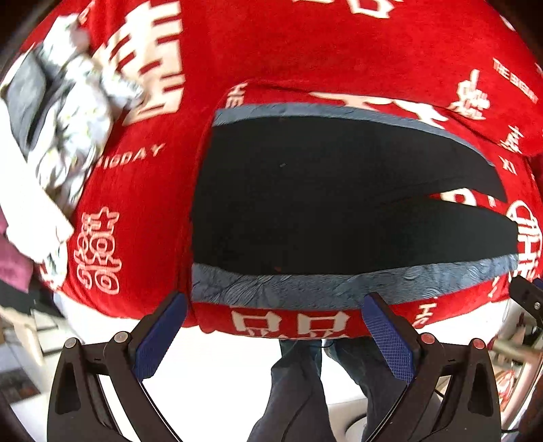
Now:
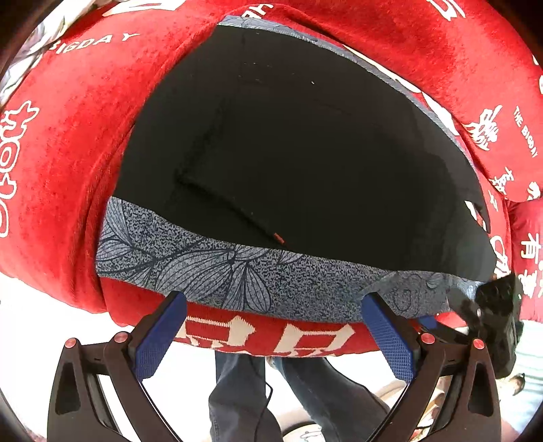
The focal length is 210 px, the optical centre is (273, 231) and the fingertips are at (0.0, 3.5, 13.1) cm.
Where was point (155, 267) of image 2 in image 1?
[222, 293]
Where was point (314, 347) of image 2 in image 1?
[324, 329]
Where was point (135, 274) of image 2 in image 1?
[212, 297]
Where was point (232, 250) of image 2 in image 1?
[256, 279]
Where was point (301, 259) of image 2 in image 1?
[291, 277]
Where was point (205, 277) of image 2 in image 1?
[245, 293]
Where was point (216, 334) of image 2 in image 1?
[261, 325]
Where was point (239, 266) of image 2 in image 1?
[260, 286]
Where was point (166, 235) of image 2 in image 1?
[225, 277]
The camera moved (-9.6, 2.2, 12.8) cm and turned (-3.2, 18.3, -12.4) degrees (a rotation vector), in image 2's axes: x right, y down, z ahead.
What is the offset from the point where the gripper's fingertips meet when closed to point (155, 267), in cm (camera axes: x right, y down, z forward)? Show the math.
Same point in image 1: (222, 293)
Lens distortion: too large to triangulate
Estimated depth ~ 12.4 cm
Right of the camera ~ -8.0 cm
Down from the camera ~ 2.4 cm
Offset = (right, down, depth) - fingertips = (-8.0, 2.4, 12.4) - (0.0, 3.5, 13.1) = (-8.0, -1.1, -0.7) cm
Would the fingertips close on that exact spot? no
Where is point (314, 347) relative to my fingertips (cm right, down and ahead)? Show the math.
Same point in image 1: (324, 329)
Lens distortion: large, but it has little effect on this depth
Without the rotation = (324, 329) rotated by (3.2, -18.3, 12.4) degrees = (236, 315)
Disparity in x = 236 - 314 = -78 px
Pixels from centre = 236 - 273 = -37 px
Depth = (focal length * move right - pixels from centre * move ahead) / disparity = (210 * (-9.6) - (-37) * 12.8) / (-78) = (-2016 - (-473.6)) / (-78) = -1542.4 / (-78) = 19.8 cm
Right of the camera ~ 4.5 cm
Down from the camera ~ 12.5 cm
Offset = (right, down, depth) - fingertips = (4.5, 12.5, 19.8) - (0.0, 3.5, 13.1) = (4.5, 9.0, 6.7) cm
Would the fingertips close on that exact spot? no
